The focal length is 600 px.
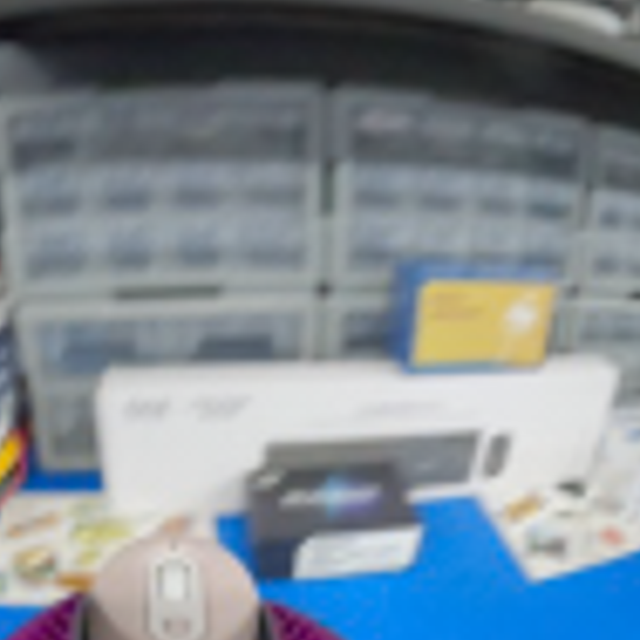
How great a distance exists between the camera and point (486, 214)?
1.885 ft

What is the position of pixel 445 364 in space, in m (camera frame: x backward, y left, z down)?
(-0.540, -0.117, 0.038)

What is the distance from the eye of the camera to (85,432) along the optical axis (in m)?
0.56

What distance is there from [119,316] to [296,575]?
28.3 centimetres

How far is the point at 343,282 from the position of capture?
563 millimetres

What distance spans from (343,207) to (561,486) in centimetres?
39.5

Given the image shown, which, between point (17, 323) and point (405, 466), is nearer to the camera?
point (17, 323)

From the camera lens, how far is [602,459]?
24.62 inches

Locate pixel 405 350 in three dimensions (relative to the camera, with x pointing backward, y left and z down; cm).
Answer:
(-53.8, -7.8, 2.6)

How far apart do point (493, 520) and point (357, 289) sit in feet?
0.89

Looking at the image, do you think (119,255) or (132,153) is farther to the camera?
(119,255)

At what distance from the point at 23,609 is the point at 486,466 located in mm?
466

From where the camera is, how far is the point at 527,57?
0.67m

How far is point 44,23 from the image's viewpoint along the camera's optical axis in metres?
0.39

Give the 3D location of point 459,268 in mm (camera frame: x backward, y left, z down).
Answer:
(-534, -129, -47)

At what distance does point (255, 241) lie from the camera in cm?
53.5

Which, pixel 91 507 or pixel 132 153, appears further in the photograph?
pixel 91 507

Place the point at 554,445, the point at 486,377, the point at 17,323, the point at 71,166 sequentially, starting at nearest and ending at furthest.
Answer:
1. the point at 71,166
2. the point at 17,323
3. the point at 486,377
4. the point at 554,445

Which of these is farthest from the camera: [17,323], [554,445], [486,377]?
[554,445]

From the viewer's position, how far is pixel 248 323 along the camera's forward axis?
1.827 feet

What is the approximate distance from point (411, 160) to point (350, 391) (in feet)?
0.71

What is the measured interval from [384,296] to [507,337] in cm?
12.5

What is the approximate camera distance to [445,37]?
0.58 m
